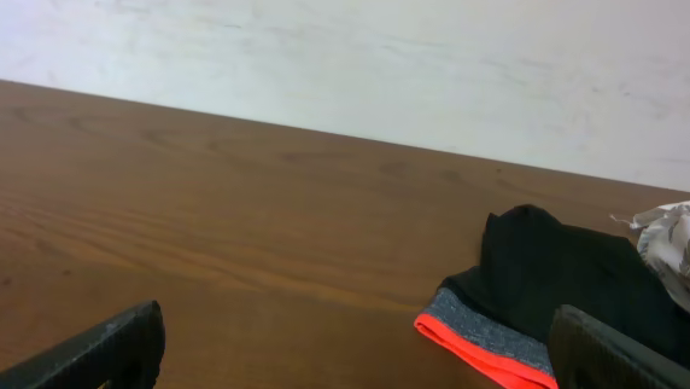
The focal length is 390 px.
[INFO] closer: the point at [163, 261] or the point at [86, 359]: the point at [86, 359]
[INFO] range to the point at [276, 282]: 13 in
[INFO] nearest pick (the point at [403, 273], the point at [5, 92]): the point at [403, 273]
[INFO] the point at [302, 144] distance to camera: 23 in
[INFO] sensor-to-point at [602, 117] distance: 21 in
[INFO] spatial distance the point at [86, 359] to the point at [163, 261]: 11 in
